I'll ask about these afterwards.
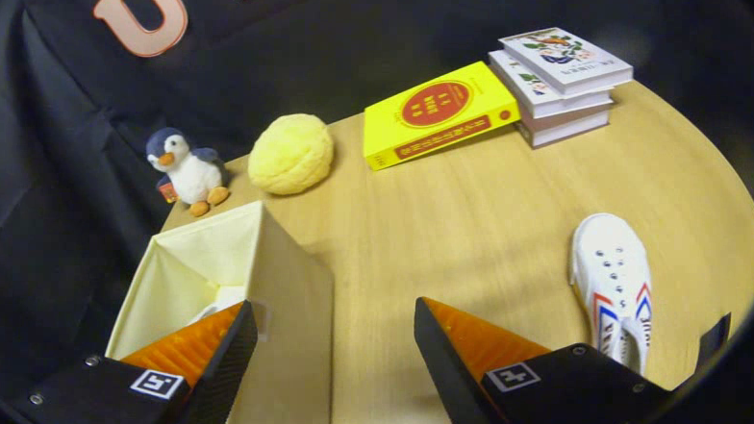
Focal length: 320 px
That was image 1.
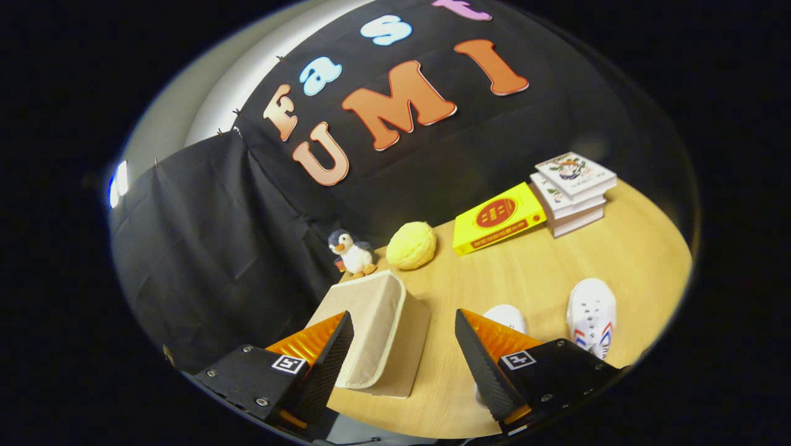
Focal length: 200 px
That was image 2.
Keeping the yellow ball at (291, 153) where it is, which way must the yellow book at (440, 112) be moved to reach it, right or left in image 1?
left
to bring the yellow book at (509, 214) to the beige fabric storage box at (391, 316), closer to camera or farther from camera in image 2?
closer
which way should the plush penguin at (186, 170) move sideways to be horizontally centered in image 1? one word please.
right
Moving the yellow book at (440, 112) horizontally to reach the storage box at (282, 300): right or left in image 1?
left
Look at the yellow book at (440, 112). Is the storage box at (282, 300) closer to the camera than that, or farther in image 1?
closer
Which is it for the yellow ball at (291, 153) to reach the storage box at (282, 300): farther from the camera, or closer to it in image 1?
closer
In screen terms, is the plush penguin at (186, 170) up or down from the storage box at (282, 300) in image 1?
up
